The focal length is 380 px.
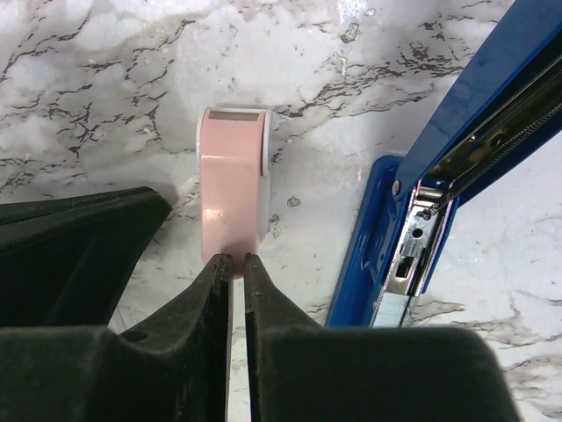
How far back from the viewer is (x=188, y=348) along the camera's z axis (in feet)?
0.216

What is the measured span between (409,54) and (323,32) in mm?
34

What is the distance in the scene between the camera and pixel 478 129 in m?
0.108

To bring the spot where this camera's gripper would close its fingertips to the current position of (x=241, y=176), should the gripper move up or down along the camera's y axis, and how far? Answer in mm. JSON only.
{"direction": "up", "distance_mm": 32}

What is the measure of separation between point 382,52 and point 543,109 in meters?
0.070

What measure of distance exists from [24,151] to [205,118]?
0.096 metres

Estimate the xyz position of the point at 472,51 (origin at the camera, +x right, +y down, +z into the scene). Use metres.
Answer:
(0.072, -0.060, 0.149)

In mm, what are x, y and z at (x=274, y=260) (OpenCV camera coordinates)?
(-4, 24, 188)

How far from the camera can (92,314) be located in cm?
15.0

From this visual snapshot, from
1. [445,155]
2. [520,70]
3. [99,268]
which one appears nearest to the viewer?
[520,70]

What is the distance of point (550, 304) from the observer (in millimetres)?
194

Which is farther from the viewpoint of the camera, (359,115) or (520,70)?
(359,115)

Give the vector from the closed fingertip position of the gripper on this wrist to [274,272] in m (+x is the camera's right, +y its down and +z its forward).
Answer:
(0.013, 0.011, 0.042)

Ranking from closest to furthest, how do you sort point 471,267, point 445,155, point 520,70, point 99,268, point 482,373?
point 482,373 < point 520,70 < point 445,155 < point 99,268 < point 471,267

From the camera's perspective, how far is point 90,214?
0.140 metres

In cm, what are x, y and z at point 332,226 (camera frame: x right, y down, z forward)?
(2.3, 0.7, 18.0)

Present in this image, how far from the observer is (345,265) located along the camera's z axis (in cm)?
18.3

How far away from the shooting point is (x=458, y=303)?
19.5 cm

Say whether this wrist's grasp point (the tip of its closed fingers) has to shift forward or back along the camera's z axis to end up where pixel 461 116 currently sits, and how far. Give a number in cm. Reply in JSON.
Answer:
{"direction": "back", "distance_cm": 4.2}

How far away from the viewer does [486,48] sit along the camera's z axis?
0.327 ft

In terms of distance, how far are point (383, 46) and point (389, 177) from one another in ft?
0.166

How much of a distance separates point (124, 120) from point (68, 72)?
0.096 feet

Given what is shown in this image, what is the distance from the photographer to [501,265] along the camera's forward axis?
186mm

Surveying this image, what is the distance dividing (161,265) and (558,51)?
6.77 inches

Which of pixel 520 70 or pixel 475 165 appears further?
pixel 475 165

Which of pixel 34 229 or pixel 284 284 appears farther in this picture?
pixel 284 284

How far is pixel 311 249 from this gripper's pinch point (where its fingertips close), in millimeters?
48
